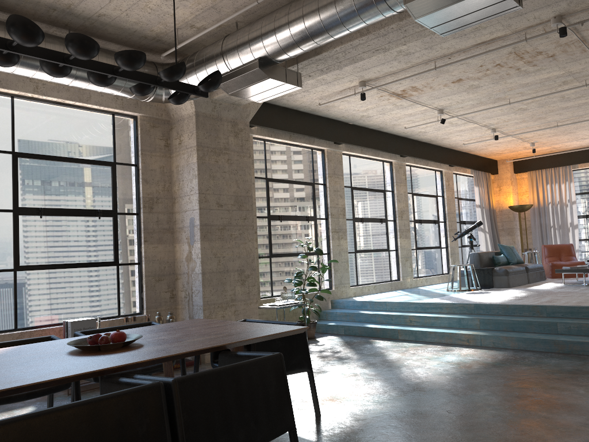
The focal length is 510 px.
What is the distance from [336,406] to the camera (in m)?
4.21

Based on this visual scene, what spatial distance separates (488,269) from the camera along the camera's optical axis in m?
9.63

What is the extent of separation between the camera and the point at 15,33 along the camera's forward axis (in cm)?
272

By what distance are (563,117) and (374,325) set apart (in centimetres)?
581

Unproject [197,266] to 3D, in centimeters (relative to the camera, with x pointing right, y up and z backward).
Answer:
(-122, -57, -639)

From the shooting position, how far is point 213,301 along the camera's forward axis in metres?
6.41

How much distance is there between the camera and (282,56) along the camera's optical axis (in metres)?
4.95

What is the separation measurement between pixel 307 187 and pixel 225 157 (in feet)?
7.94

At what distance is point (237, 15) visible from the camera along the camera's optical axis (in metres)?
5.35

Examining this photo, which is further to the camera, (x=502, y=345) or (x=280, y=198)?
(x=280, y=198)

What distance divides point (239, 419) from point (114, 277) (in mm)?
4193

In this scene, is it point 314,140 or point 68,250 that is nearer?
point 68,250

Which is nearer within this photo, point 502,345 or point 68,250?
point 68,250

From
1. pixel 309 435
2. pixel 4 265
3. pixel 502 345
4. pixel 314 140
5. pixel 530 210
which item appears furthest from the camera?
pixel 530 210

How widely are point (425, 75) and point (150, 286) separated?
4660 millimetres

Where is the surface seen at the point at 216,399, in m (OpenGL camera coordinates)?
(-0.36, -0.84, -2.39)

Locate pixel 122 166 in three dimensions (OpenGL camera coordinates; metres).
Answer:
(-2.15, 0.69, -6.37)

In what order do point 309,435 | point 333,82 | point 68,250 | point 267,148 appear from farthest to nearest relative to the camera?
point 267,148
point 333,82
point 68,250
point 309,435

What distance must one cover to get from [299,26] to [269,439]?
3.49 metres

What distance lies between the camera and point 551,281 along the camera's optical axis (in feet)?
34.3

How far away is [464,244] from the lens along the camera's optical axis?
13099mm

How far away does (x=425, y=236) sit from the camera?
38.3 ft

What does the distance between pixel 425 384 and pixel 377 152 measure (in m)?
6.32
